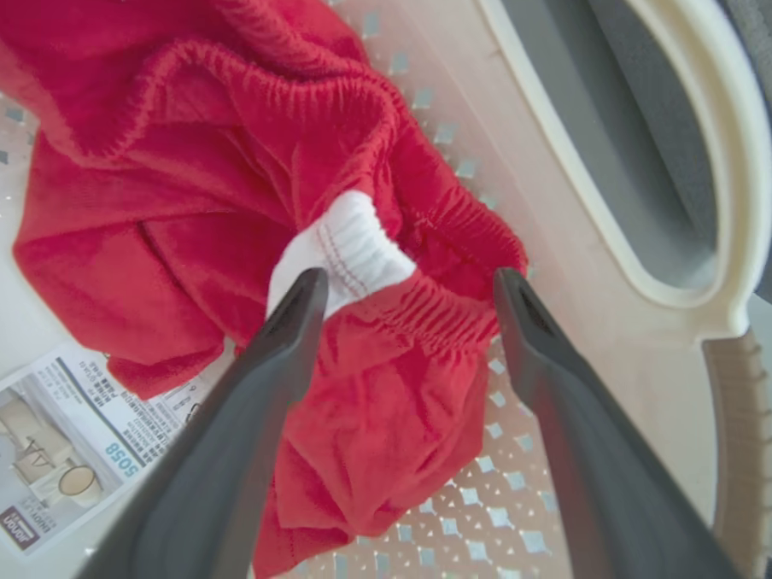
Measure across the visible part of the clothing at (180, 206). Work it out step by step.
Real span ≈ 11.7 cm
Edge pixels: (50, 307), (369, 61)
Span in the image = √((369 − 50)² + (307 − 61)²) = 403 px
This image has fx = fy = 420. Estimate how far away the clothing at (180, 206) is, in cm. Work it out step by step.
Depth = focal length × real span ÷ span in the image = 420 × 11.7 ÷ 403 = 12.2 cm
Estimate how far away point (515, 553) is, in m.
0.12
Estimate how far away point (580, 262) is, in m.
0.11
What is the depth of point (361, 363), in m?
0.10
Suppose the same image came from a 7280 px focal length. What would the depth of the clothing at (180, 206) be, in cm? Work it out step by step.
Depth = focal length × real span ÷ span in the image = 7280 × 11.7 ÷ 403 = 211.4 cm
